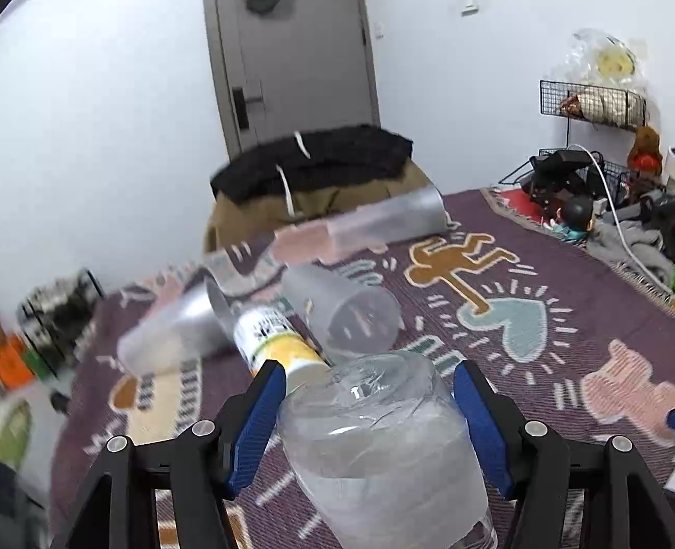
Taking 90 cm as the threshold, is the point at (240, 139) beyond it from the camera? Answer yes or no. yes
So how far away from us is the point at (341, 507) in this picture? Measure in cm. approximately 8.6 cm
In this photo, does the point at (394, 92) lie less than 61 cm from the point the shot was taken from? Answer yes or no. no
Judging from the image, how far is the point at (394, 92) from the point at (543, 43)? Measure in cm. approximately 95.8 cm
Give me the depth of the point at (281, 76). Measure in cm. approximately 143.2 cm
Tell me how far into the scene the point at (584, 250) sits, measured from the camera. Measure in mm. approximately 379 mm
